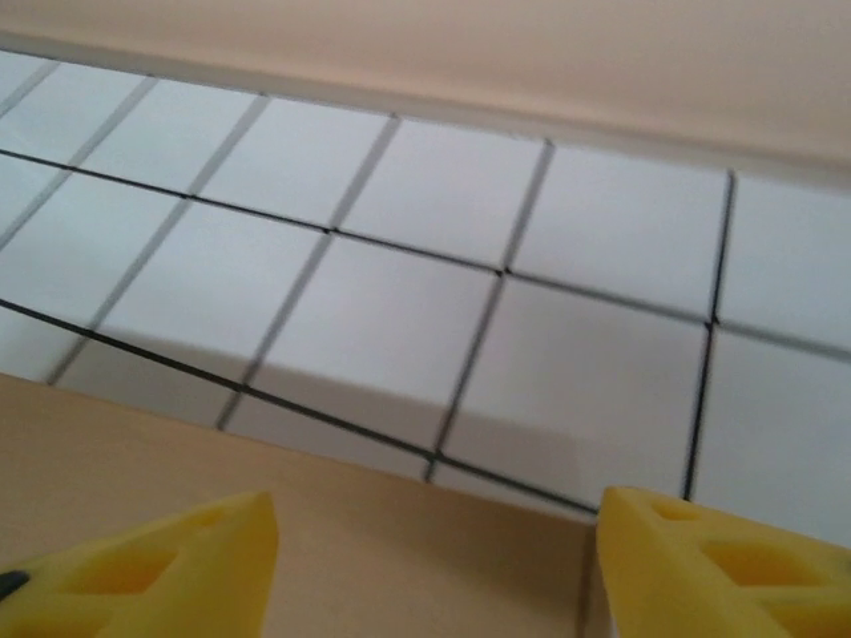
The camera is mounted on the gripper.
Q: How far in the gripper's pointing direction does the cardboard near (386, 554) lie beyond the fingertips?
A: approx. 4.2 cm
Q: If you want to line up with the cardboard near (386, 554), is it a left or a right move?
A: left
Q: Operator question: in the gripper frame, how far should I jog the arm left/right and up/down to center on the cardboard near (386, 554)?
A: left: 1.4 cm, then down: 6.0 cm
